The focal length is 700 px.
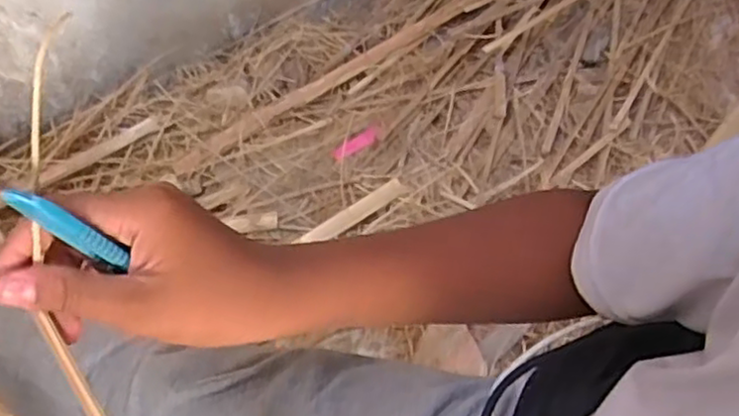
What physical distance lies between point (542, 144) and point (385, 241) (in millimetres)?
683

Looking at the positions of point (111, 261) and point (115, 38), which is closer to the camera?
point (111, 261)

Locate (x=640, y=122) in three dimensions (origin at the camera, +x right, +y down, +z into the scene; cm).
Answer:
(39.9, -12.6, 103.6)

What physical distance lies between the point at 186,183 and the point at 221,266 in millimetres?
738

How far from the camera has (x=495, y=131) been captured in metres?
1.042

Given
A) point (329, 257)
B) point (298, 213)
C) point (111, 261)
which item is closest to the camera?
point (111, 261)

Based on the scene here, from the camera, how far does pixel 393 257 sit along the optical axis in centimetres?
39.2

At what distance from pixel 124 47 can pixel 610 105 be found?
0.754m

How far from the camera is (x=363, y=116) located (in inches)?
43.35

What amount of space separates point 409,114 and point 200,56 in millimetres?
372

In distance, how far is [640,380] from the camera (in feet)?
1.147

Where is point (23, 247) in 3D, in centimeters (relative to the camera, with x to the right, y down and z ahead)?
(-16.4, 1.9, 33.3)

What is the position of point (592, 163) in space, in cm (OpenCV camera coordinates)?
(31.9, -6.3, 100.6)

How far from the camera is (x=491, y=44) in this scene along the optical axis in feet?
3.662

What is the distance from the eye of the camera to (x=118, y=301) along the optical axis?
33.2cm

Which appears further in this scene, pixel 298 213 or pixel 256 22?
pixel 256 22

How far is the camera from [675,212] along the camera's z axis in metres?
0.346

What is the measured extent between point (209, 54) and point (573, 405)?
3.092 feet

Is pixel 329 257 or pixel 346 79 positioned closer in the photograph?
pixel 329 257

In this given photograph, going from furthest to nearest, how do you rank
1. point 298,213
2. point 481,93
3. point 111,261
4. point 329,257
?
1. point 481,93
2. point 298,213
3. point 329,257
4. point 111,261

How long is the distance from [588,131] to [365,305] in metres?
0.755

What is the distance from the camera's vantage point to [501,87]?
108.7 cm

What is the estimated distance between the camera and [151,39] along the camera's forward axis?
1106 millimetres
